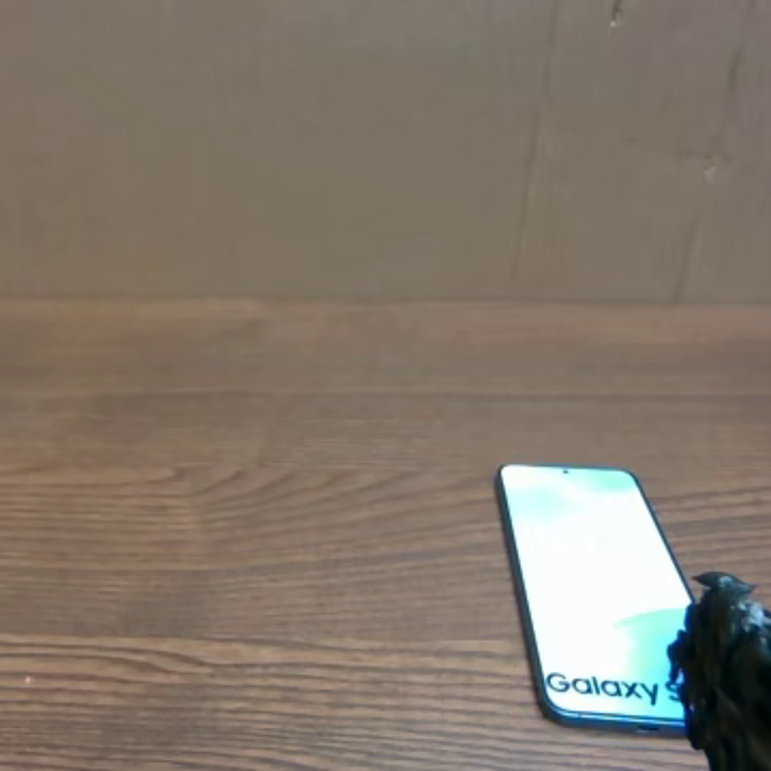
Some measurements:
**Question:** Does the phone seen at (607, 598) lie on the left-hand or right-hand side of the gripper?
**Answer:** right

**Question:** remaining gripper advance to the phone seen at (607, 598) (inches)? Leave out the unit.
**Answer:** 6.4

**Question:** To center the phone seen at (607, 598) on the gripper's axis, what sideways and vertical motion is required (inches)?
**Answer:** right 5.2, down 5.7

